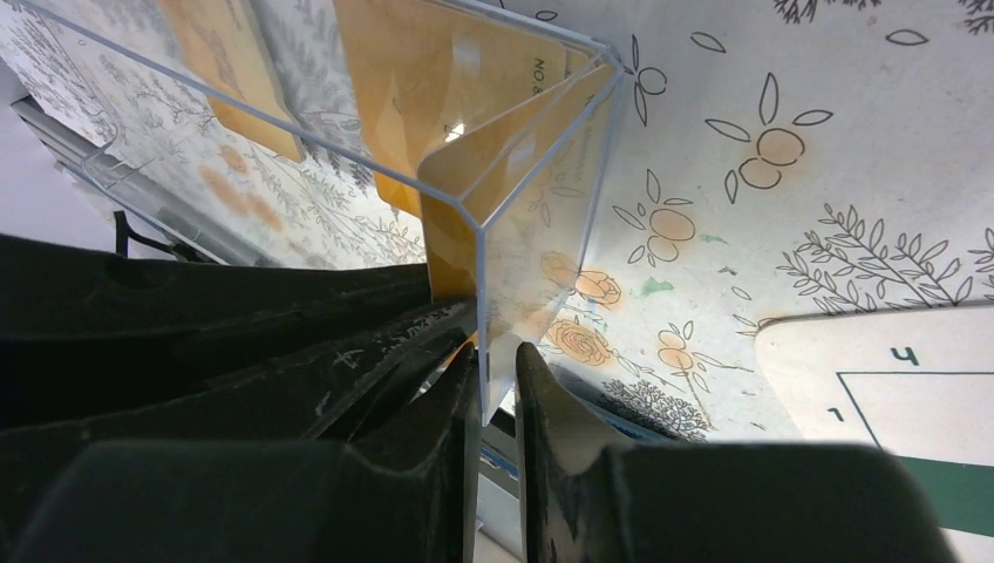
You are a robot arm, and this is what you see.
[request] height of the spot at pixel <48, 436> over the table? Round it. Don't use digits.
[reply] Twelve centimetres
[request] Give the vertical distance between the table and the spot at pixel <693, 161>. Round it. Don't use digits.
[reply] Zero centimetres
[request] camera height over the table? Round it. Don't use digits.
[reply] Eleven centimetres
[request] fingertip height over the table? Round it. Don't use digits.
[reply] Five centimetres
